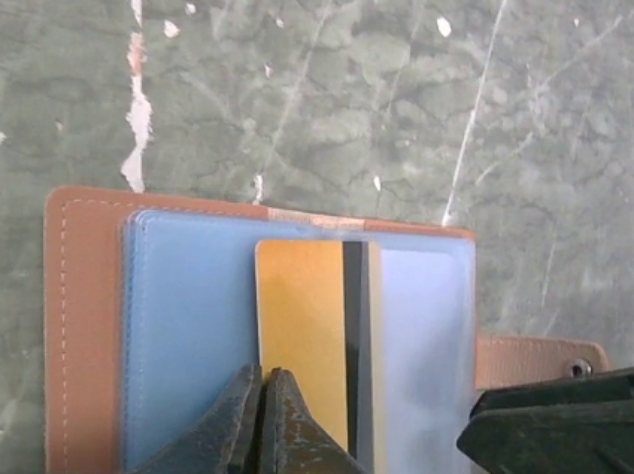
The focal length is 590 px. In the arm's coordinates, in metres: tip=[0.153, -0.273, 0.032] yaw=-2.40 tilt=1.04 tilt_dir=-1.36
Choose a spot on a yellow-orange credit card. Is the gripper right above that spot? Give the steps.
Yellow-orange credit card: pixel (302, 313)
Where the gripper would land: (243, 379)
Offset right in the image ≈ 0.009 m
Offset up in the image ≈ 0.019 m
Image right, in the arm's axes = (cos(yaw), sin(yaw)) = (cos(-2.40), sin(-2.40)) = (-0.737, -0.675)
Image up, in the arm's axes = (-sin(yaw), cos(yaw)) = (0.675, -0.737)
Move = offset right · image right + offset up · image up = 0.009 · (-0.737, -0.675) + 0.019 · (0.675, -0.737) = (0.006, -0.020) m
Target = tip + move = (0.153, -0.273) + (0.006, -0.020) = (0.159, -0.293) m
Length of the move = √(0.006² + (-0.020)²) = 0.021 m
Lined up (within 0.02 m)? 0.021 ≥ 0.02, so no
